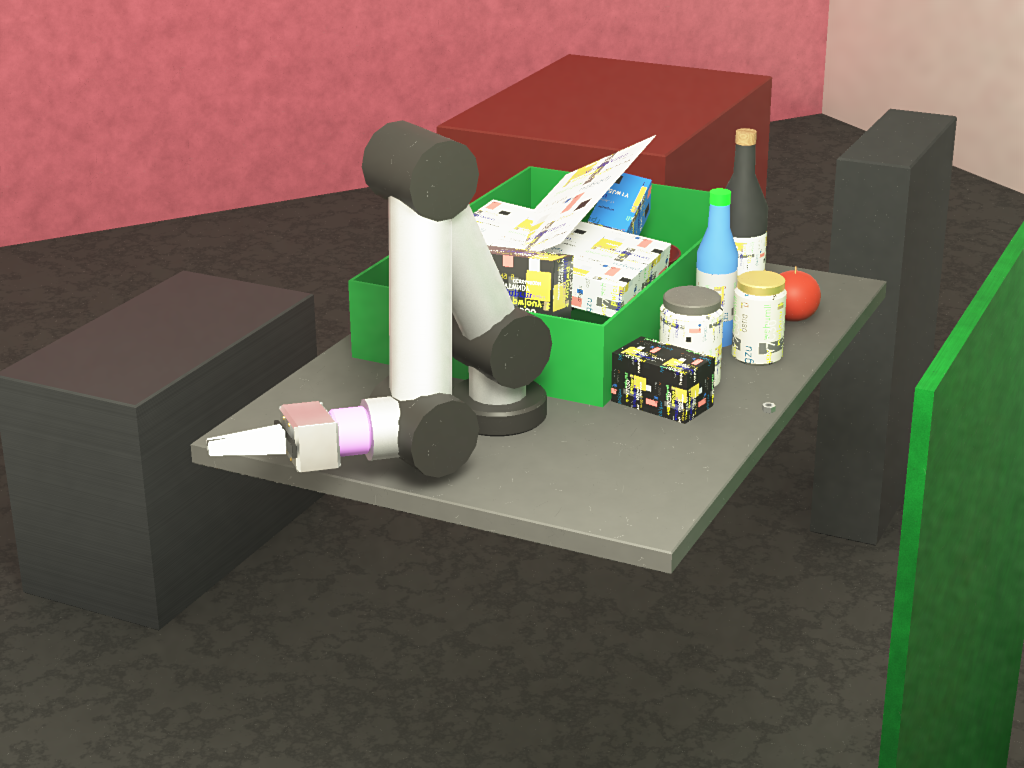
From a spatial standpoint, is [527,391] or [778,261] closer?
[527,391]

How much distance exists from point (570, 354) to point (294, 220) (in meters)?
3.605

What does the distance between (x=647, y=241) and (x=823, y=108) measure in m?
4.514

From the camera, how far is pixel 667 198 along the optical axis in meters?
2.906

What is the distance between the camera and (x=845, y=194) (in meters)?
3.582

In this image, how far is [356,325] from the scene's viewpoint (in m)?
2.540

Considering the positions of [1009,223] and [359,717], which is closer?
[359,717]

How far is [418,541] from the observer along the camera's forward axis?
389.6 cm

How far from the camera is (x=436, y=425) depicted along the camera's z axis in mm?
2138

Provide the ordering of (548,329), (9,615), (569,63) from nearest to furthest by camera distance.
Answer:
(548,329)
(9,615)
(569,63)

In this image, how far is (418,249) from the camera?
7.013 feet

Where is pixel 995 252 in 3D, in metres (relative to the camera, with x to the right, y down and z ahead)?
(1.530, -0.416, 5.546)

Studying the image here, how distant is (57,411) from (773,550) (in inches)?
61.18

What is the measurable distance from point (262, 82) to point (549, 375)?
3691 millimetres

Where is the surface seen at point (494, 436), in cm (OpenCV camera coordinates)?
(-2.3, 7.0, 232.4)

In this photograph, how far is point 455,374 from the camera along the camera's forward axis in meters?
2.494

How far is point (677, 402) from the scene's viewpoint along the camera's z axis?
234.9 centimetres
